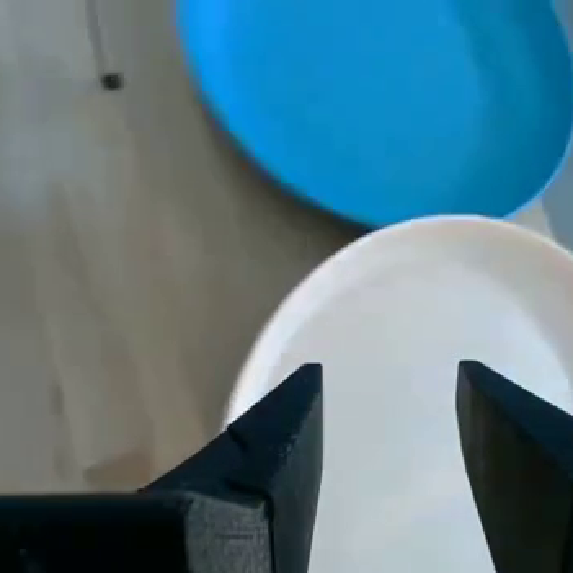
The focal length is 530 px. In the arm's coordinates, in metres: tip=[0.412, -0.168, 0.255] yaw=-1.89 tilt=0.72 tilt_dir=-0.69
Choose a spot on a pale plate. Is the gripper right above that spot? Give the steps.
Pale plate: pixel (519, 294)
Spot straight below the gripper: (238, 435)
Offset right in the picture ~ 0.099 m
Offset up in the picture ~ 0.056 m
Picture right, in the arm's axes = (cos(yaw), sin(yaw)) = (cos(-1.89), sin(-1.89)) = (-0.314, -0.949)
Picture up, in the arm's axes = (-sin(yaw), cos(yaw)) = (0.949, -0.314)
Move = offset right * picture right + offset up * picture up = 0.099 * (-0.314, -0.949) + 0.056 * (0.949, -0.314) = (0.022, -0.112) m
Target = tip + move = (0.412, -0.168) + (0.022, -0.112) = (0.434, -0.280) m
Distance to move = sqrt(0.022**2 + (-0.112)**2) = 0.114 m
Lined up (within 0.02 m)? 0.114 >= 0.02, so no
